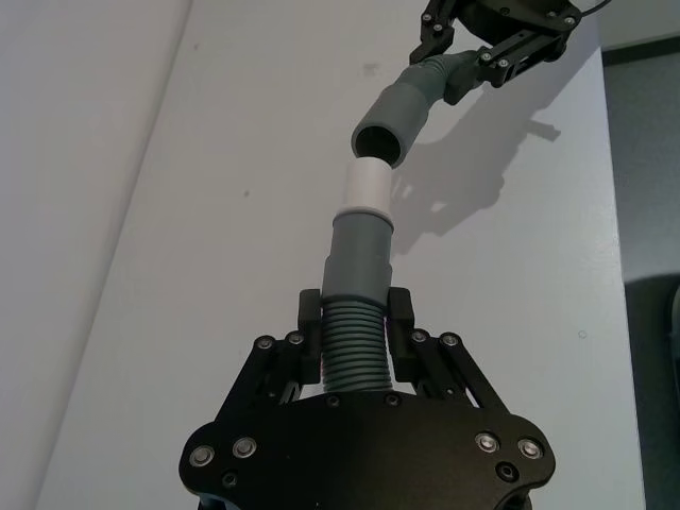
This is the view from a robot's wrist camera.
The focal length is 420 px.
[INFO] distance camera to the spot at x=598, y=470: 9 inches
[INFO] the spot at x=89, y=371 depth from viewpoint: 14 inches
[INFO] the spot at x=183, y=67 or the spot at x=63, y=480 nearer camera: The spot at x=63, y=480
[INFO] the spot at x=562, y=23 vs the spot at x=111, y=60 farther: The spot at x=111, y=60
